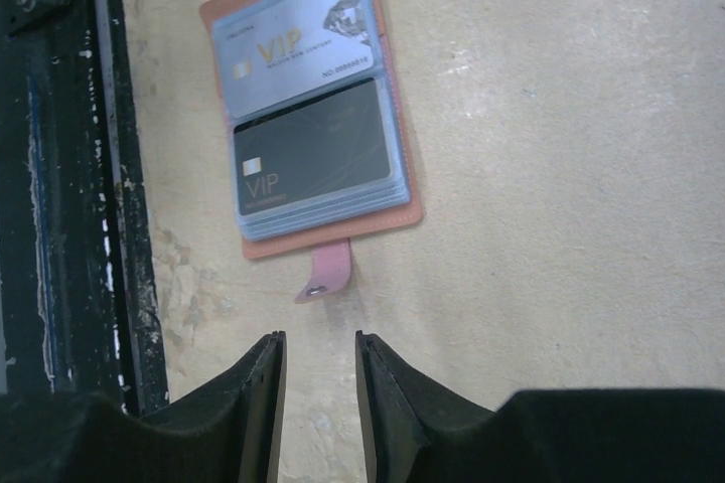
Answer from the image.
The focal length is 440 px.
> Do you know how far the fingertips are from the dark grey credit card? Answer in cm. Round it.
11cm
